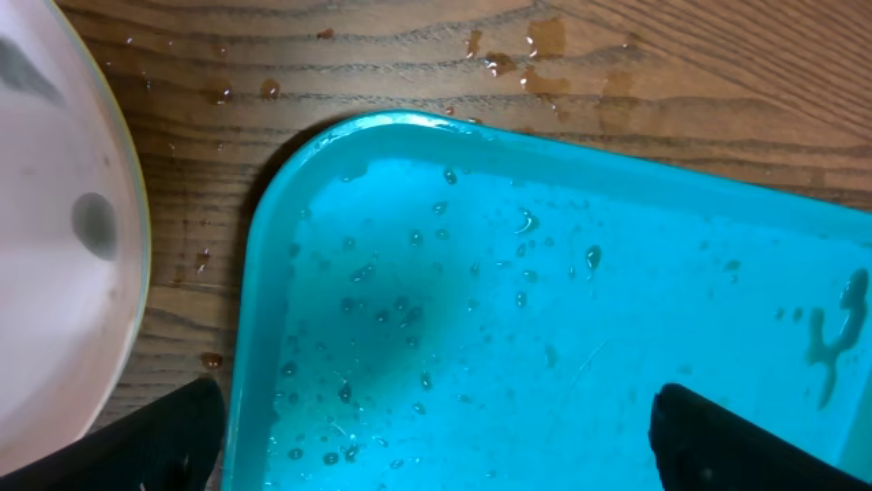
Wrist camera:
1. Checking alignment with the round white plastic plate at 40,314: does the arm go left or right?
I'd say left.
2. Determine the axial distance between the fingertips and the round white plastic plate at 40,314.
Approx. 3 centimeters.
